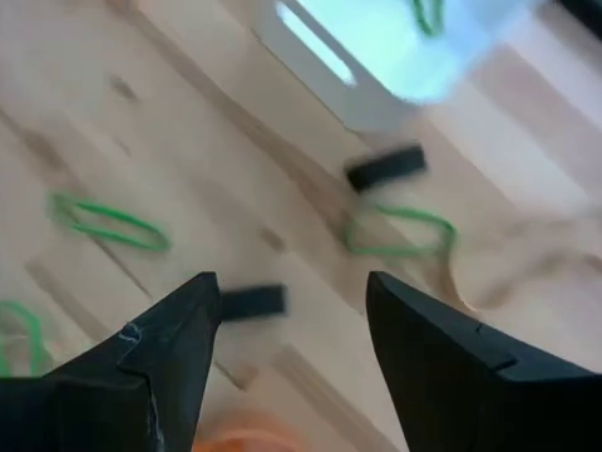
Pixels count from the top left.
**wrist cam says up or down from the gripper axis for the white basket @ (317, 35)?**
Up, as the camera sees it.

**How far forward of the tool tip is the white basket @ (317, 35), along the tool axis, in cm?**
Close to 13.9 cm.

**What direction, left or right, puts the gripper in line with the white basket @ (317, 35)?**
Right for the white basket @ (317, 35).

